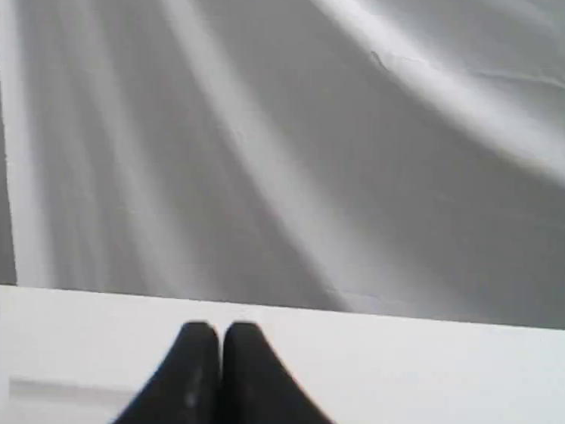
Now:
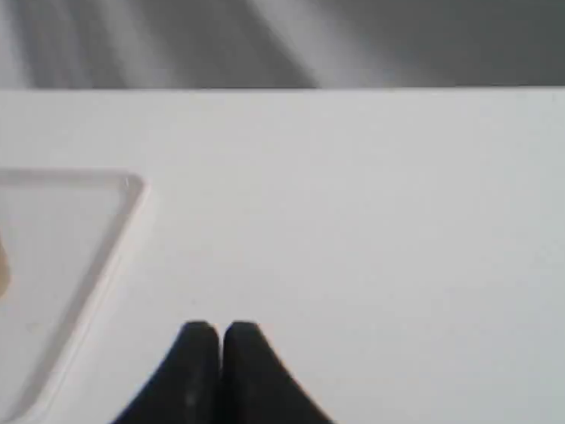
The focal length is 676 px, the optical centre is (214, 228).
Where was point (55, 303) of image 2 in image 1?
out of view
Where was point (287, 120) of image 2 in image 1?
[299, 342]
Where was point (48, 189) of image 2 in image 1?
[68, 403]
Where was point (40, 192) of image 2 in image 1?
[59, 406]
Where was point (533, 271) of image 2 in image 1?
out of view
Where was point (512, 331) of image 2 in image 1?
out of view
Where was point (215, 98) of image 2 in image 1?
[232, 313]
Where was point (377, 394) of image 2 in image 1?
out of view
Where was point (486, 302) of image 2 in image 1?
out of view
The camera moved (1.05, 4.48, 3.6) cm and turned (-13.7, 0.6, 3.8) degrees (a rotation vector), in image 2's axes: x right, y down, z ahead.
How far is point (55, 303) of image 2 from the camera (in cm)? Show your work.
In image 1: out of view, so can't triangulate
Estimated depth ~ 40.8 cm
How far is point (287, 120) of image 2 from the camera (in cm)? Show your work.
In image 1: (299, 342)
Lens distortion: small
Corrected for the turn = (299, 342) rotated by (13.7, -0.6, -3.8) degrees = (293, 174)
Parallax in y = 174 - 120 = 54 px
Pixels from centre = 174 - 228 = -54 px
Depth = (focal length * move down - pixels from centre * move ahead) / parallax = (676 * 4.48 - (-54) * 3.6) / 54 = (3028.48 - (-194.4)) / 54 = 3222.88 / 54 = 59.7 cm
